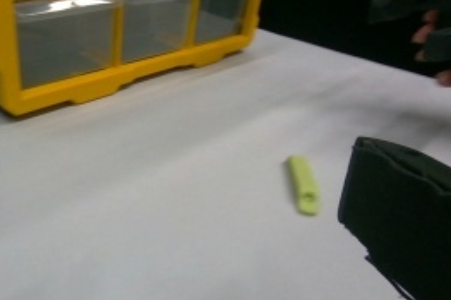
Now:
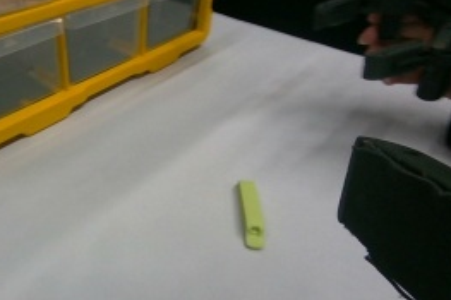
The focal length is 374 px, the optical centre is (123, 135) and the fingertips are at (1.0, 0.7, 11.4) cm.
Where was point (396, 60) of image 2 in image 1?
out of view
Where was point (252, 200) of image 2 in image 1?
[304, 171]
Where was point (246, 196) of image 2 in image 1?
[298, 167]
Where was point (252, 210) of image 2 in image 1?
[306, 179]
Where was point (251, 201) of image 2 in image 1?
[303, 172]
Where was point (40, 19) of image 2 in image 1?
out of view
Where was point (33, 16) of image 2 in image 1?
out of view
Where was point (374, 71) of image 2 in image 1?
[438, 48]
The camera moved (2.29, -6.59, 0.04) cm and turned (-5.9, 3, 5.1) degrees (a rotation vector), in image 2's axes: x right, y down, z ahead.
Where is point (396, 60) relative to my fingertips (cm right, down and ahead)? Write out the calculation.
Match in image 1: out of view, so can't triangulate
Depth ≈ 27.8 cm
Right of the camera ≈ 20.6 cm
Down from the camera ≈ -5.6 cm
Offset = (right, down, depth) - fingertips = (20.6, -5.6, 27.8) - (1.0, 0.7, 11.4) = (19.6, -6.3, 16.4) cm
Between the fingers? no
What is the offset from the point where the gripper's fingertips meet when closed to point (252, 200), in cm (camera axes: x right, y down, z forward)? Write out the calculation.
Match in image 1: (304, 171)
Lens distortion: small
With the camera's turn undone = (304, 171) rotated by (5.9, -3, -5.1) degrees = (281, 117)
Parallax in y = 117 - 200 = -83 px
Pixels from centre = 117 - 135 = -18 px
Depth = (focal length · move down - pixels from centre · move ahead) / parallax = (374 · (-6.59) - (-18) · 0.04) / (-83) = (-2464.66 - (-0.72)) / (-83) = -2463.94 / (-83) = 29.7 cm
Right of the camera = (x - centre x) · depth / focal length = (252 - 123) · 29.7 / 374 = 10.2 cm
Down from the camera = (y - centre y) · depth / focal length = (200 - 135) · 29.7 / 374 = 5.2 cm
Offset = (right, down, depth) - fingertips = (10.2, 5.2, 29.7) - (1.0, 0.7, 11.4) = (9.2, 4.5, 18.3) cm
Between the fingers? no
